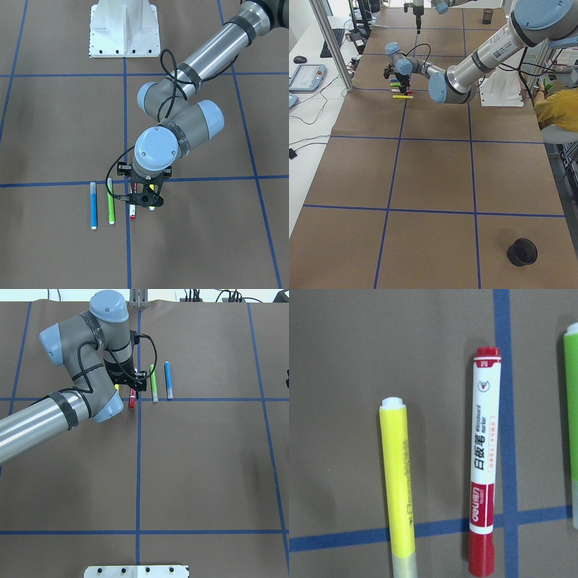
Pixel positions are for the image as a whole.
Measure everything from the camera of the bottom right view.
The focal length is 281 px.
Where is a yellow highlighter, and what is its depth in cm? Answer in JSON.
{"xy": [397, 489], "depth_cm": 17.0}
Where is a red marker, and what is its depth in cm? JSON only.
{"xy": [483, 470], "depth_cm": 17.0}
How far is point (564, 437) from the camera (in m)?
0.188
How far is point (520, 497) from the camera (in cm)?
19.4
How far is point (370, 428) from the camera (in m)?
0.176
